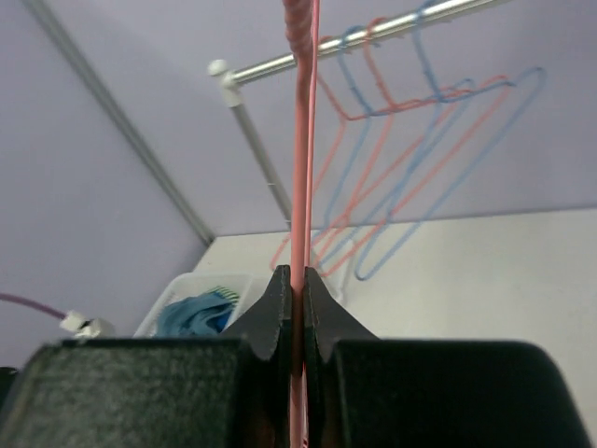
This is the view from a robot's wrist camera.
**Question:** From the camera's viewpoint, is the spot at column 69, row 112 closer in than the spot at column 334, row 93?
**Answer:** no

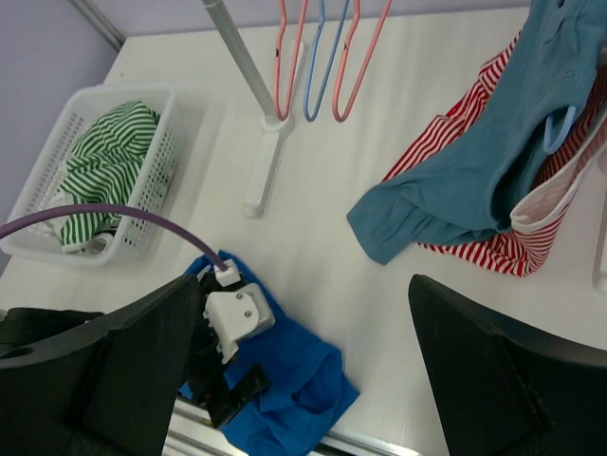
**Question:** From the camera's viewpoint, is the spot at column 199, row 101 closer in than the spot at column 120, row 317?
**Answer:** no

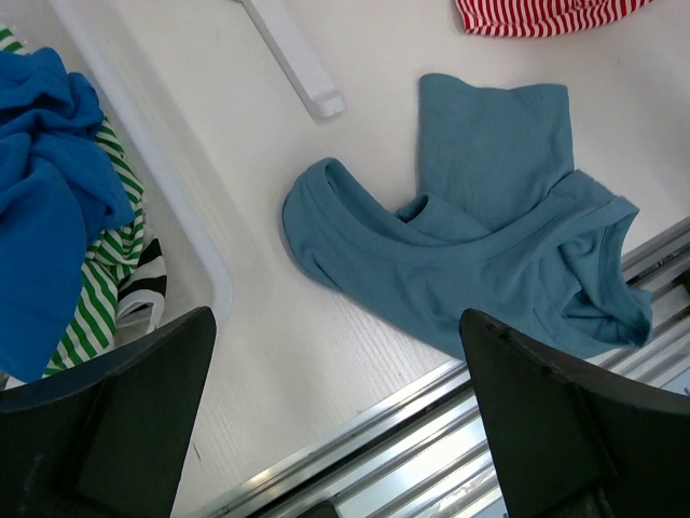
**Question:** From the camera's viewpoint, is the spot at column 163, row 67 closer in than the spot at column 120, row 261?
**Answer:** no

